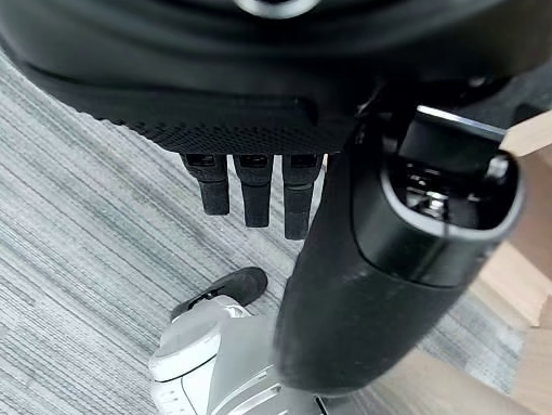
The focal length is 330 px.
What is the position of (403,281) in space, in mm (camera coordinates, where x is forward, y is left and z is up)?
(64, -25, -15)

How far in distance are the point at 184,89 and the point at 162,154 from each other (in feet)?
1.81

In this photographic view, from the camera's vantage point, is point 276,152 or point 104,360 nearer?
point 276,152

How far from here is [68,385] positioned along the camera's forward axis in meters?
0.48

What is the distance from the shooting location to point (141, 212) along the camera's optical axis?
55.3cm

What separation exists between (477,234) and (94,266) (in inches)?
22.60

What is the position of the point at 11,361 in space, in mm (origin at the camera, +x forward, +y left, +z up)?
(475, 387, -225)

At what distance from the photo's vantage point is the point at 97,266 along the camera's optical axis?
1.723ft

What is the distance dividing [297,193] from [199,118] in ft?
0.30

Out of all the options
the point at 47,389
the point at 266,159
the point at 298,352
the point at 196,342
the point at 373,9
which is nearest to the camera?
the point at 373,9

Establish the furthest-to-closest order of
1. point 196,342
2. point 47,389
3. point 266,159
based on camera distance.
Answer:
point 47,389, point 196,342, point 266,159

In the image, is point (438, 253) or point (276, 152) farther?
point (276, 152)

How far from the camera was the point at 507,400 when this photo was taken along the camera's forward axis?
4.66 inches

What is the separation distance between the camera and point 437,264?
0.06 m

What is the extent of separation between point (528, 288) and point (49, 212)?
2.786 feet

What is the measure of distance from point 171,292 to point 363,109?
21.19 inches

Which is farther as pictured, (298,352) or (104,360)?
(104,360)

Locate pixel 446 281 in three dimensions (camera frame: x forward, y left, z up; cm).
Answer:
(6.5, -3.4, -1.5)

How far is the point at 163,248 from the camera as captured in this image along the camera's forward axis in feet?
1.81

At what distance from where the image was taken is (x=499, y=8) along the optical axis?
4.0 centimetres

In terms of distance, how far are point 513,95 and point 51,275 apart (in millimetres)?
608

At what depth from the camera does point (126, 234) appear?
542mm

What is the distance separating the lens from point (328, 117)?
0.07 meters
